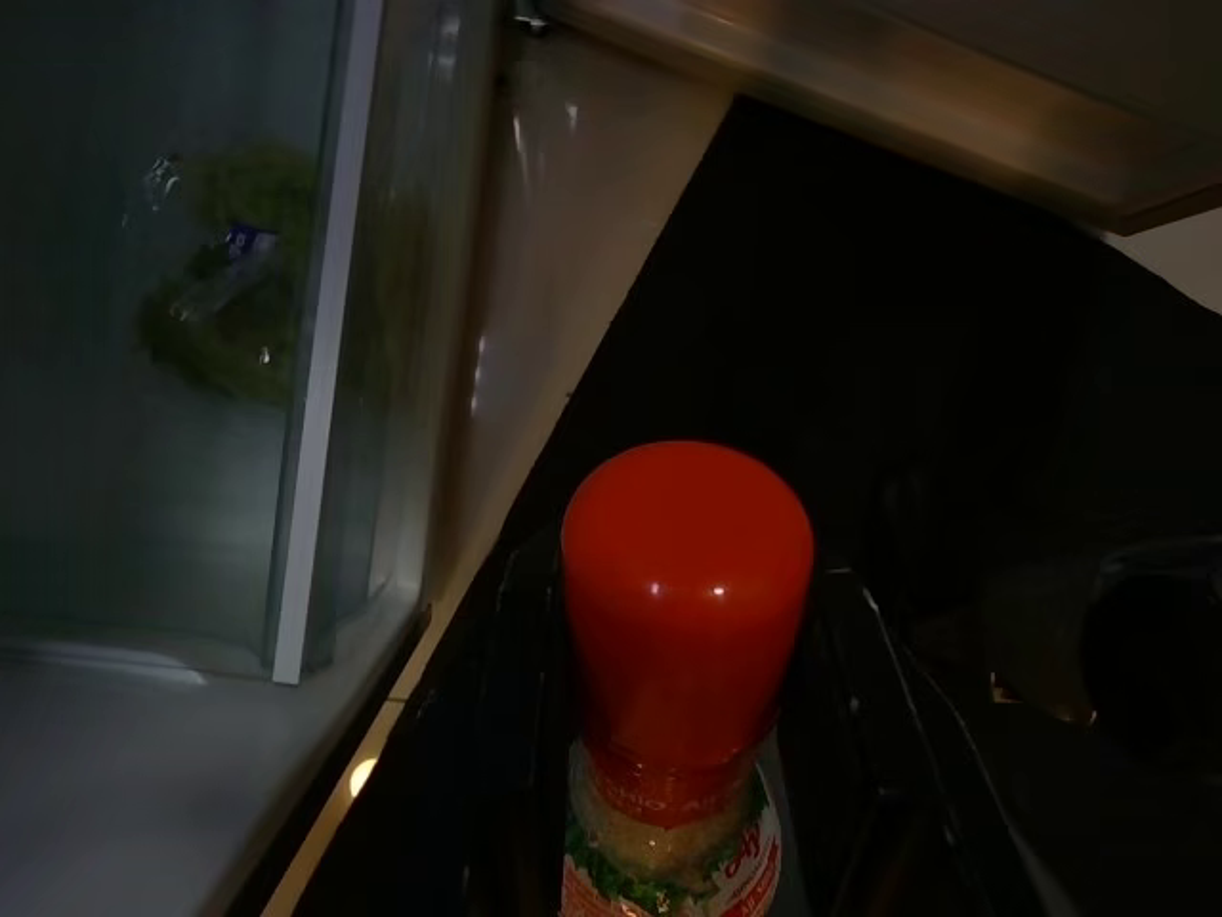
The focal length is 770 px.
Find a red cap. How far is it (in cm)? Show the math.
Pixel: (684, 543)
Edges: (567, 609), (787, 656)
Apparent size = √((787 − 567)² + (656 − 609)²) = 225 px
Physical size ≈ 2.2 cm
Distance = focal length × physical size ÷ apparent size = 770 × 2.2 ÷ 225 = 7.5 cm
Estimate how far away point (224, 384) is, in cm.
44.9
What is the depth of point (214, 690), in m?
0.325
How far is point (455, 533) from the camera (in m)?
0.592
